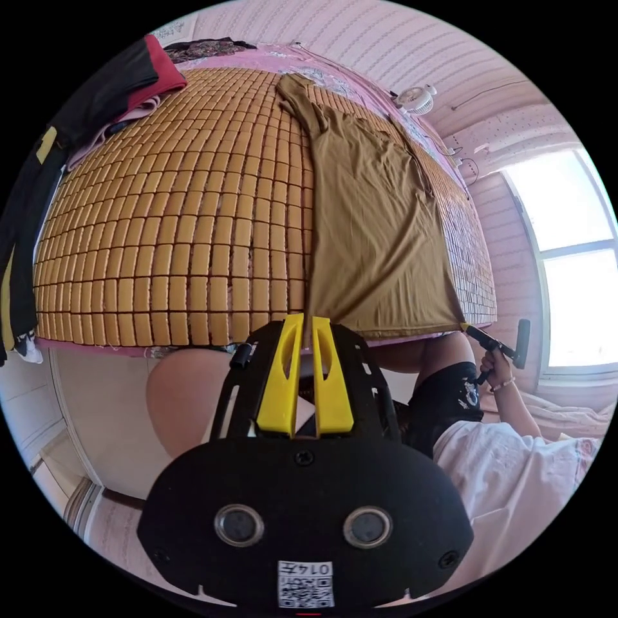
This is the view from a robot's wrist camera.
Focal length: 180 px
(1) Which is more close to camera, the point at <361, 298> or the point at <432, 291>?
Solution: point at <361, 298>
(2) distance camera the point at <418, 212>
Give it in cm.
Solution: 51
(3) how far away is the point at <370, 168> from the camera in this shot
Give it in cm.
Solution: 43
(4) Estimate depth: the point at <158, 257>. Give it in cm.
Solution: 21
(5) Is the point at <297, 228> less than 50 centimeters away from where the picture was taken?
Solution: Yep
